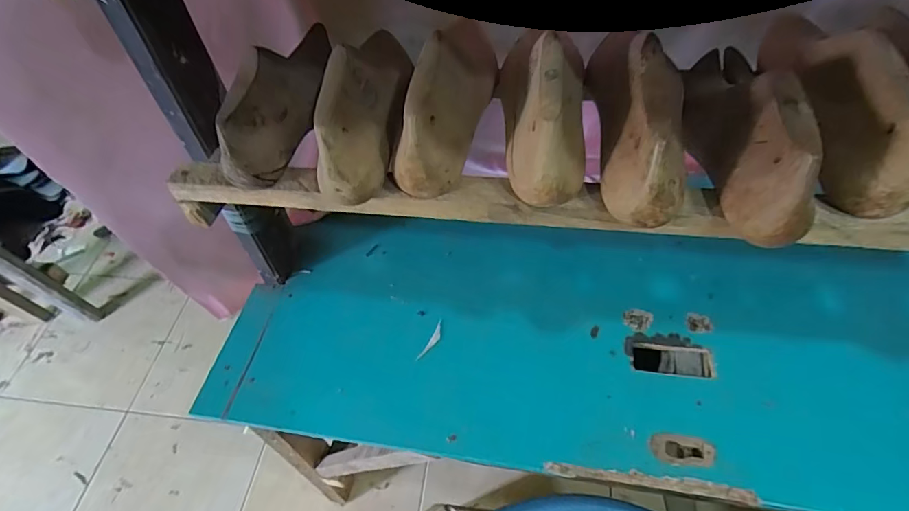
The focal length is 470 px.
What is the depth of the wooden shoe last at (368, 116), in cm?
41.1
